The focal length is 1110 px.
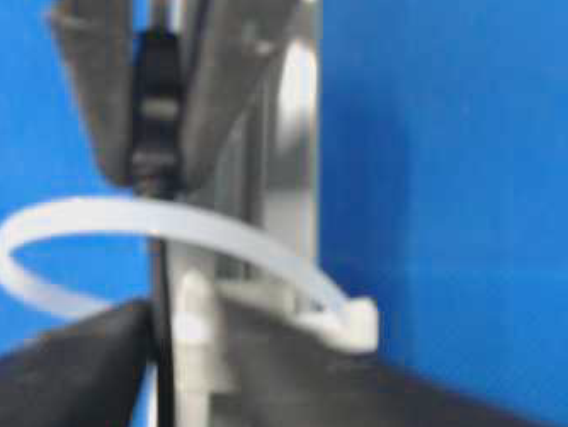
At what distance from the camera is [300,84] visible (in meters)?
0.235

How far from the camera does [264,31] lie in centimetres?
13.7

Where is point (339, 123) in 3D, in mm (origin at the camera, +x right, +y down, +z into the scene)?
(13, -21, 258)

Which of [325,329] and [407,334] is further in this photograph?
[407,334]

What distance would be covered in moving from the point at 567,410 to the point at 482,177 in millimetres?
56

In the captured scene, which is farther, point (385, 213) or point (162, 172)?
point (385, 213)

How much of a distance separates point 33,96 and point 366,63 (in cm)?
7.9

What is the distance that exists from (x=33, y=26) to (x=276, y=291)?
4.11 inches

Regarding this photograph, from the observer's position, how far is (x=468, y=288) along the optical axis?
0.791ft

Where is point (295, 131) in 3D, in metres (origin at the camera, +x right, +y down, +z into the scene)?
(0.002, -0.017, 0.230)

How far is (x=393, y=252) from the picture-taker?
0.244 m

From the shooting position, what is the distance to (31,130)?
0.827 ft

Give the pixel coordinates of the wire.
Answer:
[160,412]

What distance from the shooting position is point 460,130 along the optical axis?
259 millimetres

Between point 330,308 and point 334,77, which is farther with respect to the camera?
point 334,77

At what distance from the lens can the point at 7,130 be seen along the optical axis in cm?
25.2

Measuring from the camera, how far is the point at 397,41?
0.269m

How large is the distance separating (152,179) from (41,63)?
0.361 ft
